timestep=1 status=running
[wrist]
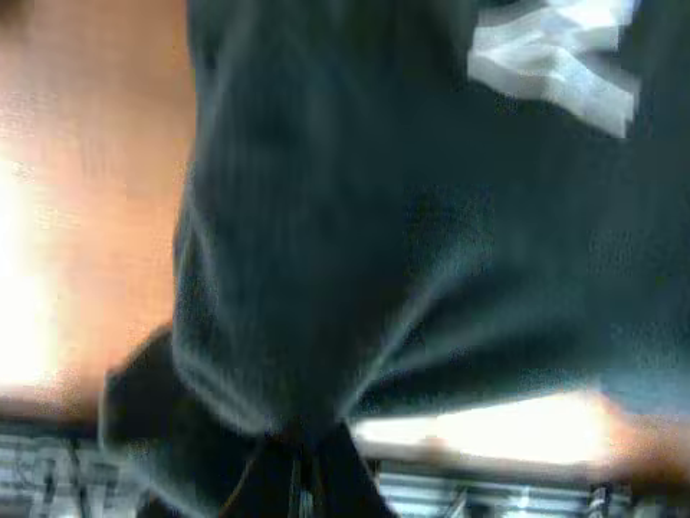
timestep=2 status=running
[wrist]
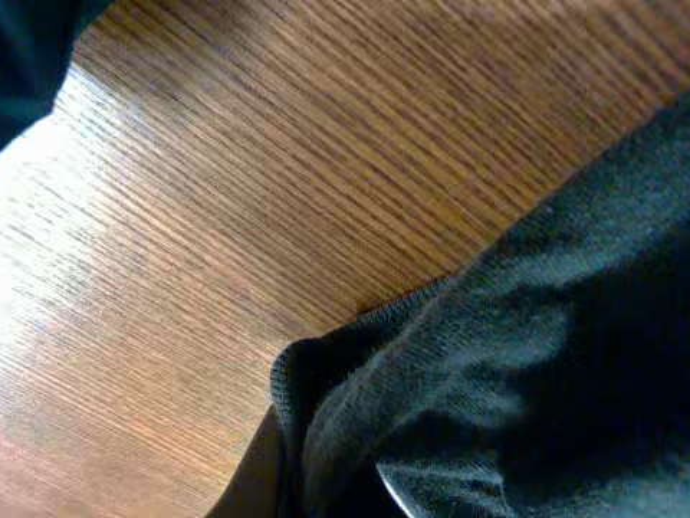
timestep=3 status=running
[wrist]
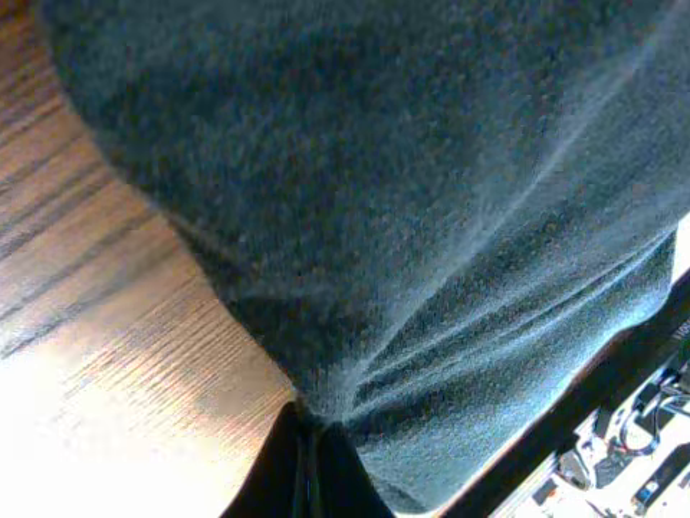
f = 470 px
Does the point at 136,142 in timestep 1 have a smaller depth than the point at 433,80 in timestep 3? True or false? false
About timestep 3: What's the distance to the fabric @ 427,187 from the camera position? 9.2 cm
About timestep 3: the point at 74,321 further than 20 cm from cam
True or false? false
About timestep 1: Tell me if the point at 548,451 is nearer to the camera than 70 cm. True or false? true
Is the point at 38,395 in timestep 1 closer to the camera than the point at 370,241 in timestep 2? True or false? false
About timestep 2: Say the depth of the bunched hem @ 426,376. 9.0 cm
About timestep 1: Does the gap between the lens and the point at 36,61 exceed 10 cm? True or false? true
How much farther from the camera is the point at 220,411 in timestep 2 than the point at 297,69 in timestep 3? 4.8 cm
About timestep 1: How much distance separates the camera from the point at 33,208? 24.0 cm
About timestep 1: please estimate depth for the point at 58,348 28.4 cm
